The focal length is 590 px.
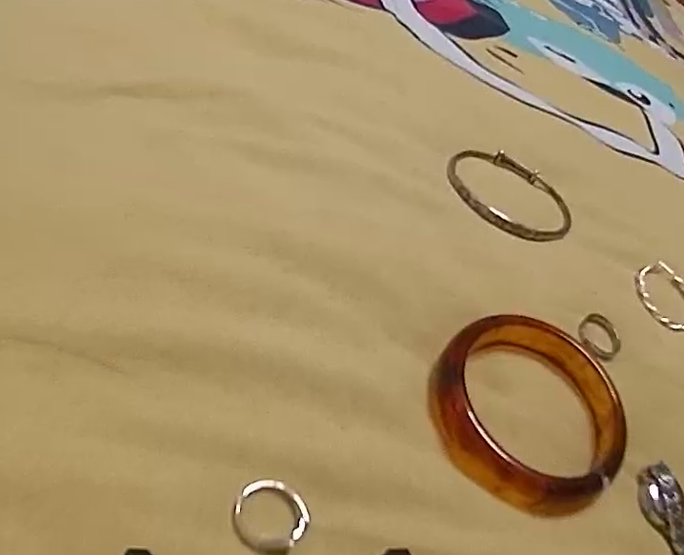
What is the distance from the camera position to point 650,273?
0.947 feet

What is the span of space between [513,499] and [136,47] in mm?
327

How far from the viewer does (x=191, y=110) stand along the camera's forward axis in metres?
0.284

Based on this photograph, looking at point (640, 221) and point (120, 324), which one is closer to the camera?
point (120, 324)

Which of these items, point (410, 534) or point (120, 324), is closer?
point (410, 534)

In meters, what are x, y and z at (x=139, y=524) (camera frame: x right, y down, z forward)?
(-0.052, 0.062, 0.134)

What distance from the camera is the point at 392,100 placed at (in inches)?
13.40

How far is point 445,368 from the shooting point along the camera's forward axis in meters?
0.192

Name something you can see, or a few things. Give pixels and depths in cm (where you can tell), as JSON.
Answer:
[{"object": "silver watch", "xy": [678, 536], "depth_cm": 17.8}, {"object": "thin gold bangle", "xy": [508, 193]}, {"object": "small silver ring", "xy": [271, 518]}, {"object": "amber bangle", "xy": [526, 412]}]

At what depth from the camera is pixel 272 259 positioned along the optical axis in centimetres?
21.5

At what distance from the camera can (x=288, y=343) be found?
189mm

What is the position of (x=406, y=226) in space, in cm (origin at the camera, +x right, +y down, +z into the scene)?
(2.7, -2.2, 25.0)

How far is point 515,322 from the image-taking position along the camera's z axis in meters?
0.216

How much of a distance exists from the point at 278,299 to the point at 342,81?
19.4 cm

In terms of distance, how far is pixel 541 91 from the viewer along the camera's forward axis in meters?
0.428

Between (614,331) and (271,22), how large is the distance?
0.312m

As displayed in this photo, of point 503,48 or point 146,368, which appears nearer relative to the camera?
point 146,368
